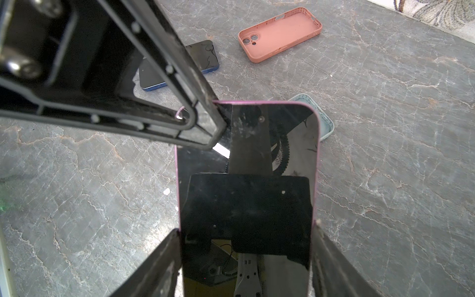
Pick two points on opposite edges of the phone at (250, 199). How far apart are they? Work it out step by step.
Physical size: about 7.1 cm
Endpoints: (178, 199), (314, 199)
Size in the image = 314 - 178 = 136 px
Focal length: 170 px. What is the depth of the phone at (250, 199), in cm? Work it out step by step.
Depth = focal length * physical size / size in the image = 170 * 7.1 / 136 = 8.9 cm
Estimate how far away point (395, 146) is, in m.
0.23
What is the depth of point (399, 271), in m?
0.18
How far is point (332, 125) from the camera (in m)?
0.24
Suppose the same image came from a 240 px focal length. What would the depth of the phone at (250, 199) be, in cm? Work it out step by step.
Depth = focal length * physical size / size in the image = 240 * 7.1 / 136 = 12.5 cm
